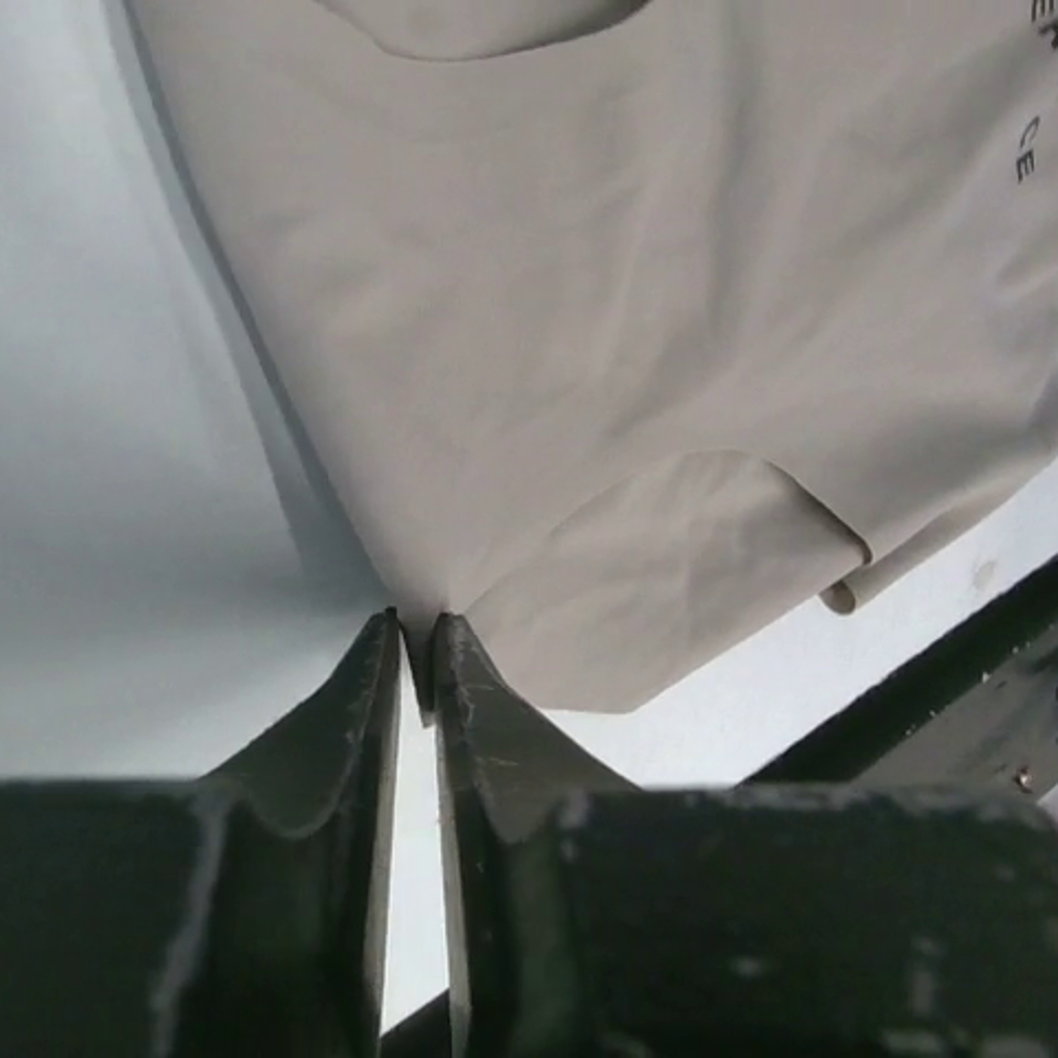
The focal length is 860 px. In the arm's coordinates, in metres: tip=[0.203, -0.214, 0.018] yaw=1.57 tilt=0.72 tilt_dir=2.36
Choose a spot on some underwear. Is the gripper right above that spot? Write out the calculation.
Underwear: pixel (660, 287)
Going straight down, the gripper lands at: (380, 611)
Gap right in the image: about 0.060 m
Gap up in the image: about 0.054 m
Image right, in the arm's axes = (cos(yaw), sin(yaw)) = (cos(1.57), sin(1.57)) = (0.001, 1.000)
Image up, in the arm's axes = (-sin(yaw), cos(yaw)) = (-1.000, 0.001)
Move = gap right * image right + gap up * image up = 0.060 * (0.001, 1.000) + 0.054 * (-1.000, 0.001) = (-0.054, 0.060) m
Goal = tip + move = (0.203, -0.214) + (-0.054, 0.060) = (0.149, -0.154) m
Length of the move = sqrt((-0.054)^2 + 0.060^2) = 0.081 m
Lined up (within 0.02 m)? 0.081 >= 0.02, so no
